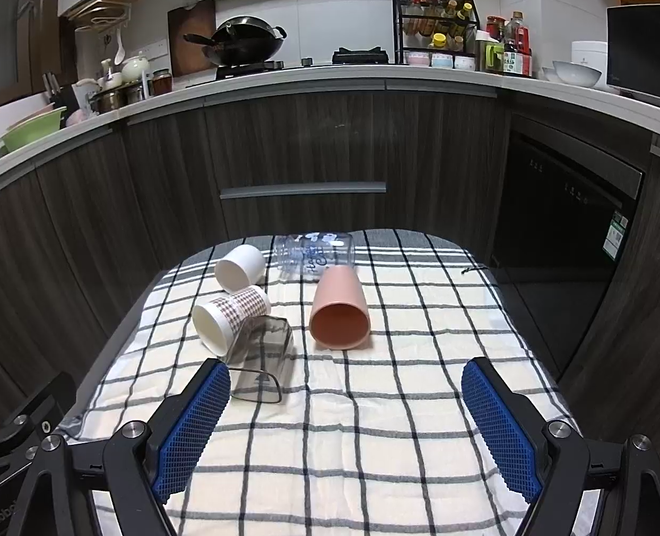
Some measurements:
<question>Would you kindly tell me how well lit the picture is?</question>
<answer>Evenly and fairly brightly lit</answer>
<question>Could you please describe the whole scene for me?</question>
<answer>A gripper with blue textured pads reaches over a surface covered with a white and dark checked cloth, where several cups and clear containers lie on their sides. Behind it is a kitchen with dark wood-grain cabinets and a pale countertop. The counter holds a wok, a rack of bottles and various other kitchen items.</answer>
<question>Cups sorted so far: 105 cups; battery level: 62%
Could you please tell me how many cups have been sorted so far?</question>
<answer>So far, 105 cups have been sorted.</answer>
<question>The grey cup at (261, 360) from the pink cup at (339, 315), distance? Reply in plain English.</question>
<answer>Somewhere around 11.8cm.</answer>
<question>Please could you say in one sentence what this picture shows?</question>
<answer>It shows a black gripper with blue pads in front of several cups and containers lying on a checked cloth in a kitchen.</answer>
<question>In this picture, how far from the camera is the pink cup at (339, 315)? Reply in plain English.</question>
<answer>Maybe 43.2cm.</answer>
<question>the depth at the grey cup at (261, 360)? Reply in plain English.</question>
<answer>Roughly 39.7cm.</answer>
